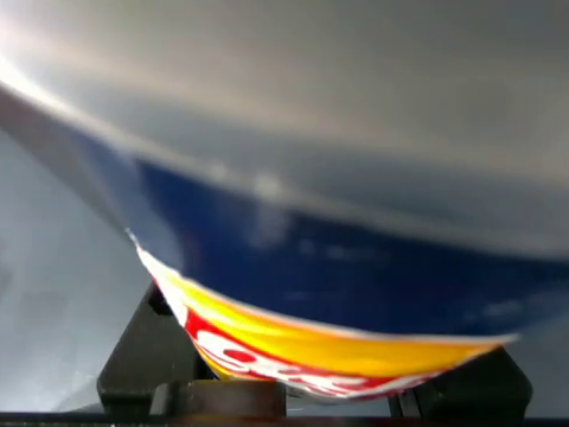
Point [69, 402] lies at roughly 0.184m from the camera.
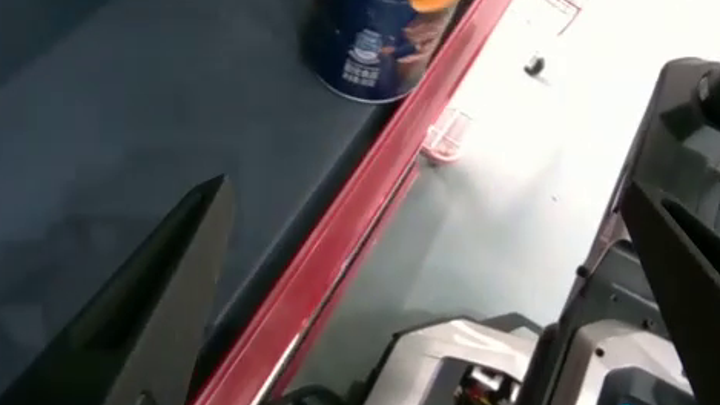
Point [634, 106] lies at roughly 1.580m from the camera.
